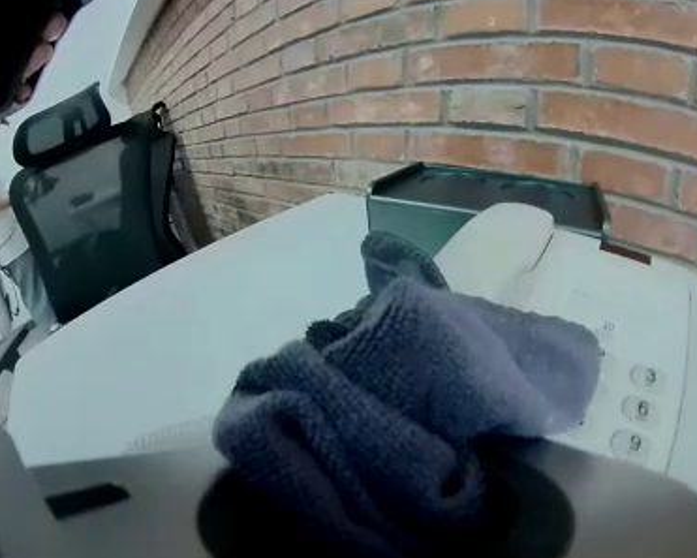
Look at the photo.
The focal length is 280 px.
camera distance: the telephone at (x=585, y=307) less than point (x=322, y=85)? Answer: yes
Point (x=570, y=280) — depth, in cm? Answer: ~14.1 centimetres
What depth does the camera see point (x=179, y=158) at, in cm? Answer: ~128.6 centimetres
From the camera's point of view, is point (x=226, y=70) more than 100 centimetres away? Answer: no
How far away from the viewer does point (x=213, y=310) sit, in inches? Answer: ~11.7 inches
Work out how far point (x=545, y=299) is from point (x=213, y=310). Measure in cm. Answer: ~30.3 centimetres
